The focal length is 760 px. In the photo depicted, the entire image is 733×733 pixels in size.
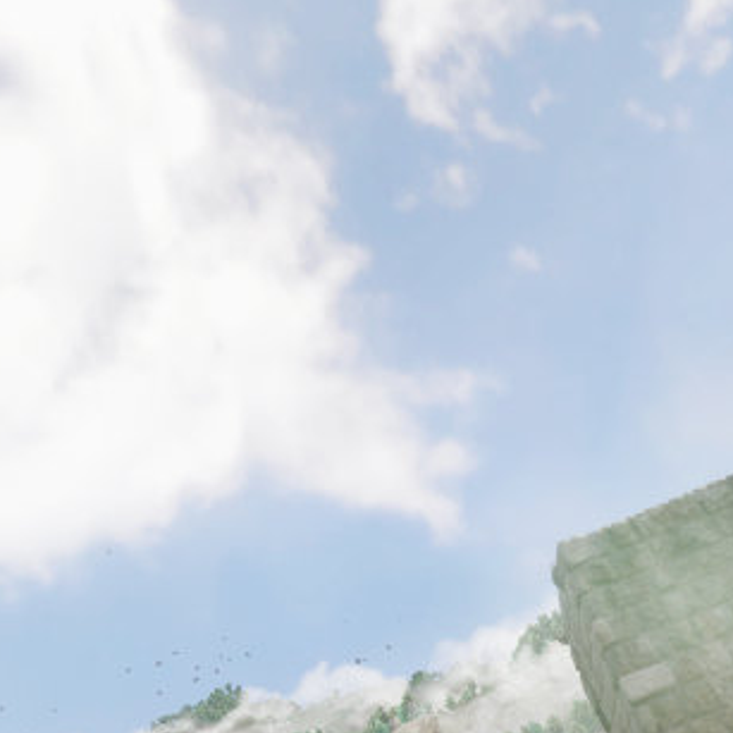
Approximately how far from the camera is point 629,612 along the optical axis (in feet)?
32.5

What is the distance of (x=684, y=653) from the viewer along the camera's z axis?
9.39 meters

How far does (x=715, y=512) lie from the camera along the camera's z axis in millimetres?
10467

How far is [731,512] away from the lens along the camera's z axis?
10407mm

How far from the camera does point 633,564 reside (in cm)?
1030

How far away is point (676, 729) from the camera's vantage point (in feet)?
29.0

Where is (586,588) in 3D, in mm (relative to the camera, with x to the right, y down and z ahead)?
(3127, 3195, 10264)

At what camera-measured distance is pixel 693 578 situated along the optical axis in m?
9.96

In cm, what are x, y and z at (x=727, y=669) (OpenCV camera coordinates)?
(473, 399, 912)

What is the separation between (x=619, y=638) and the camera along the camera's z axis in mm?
9715

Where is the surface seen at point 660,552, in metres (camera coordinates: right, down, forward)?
(4.21, 2.70, 10.31)

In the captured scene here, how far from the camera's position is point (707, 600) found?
9729 millimetres
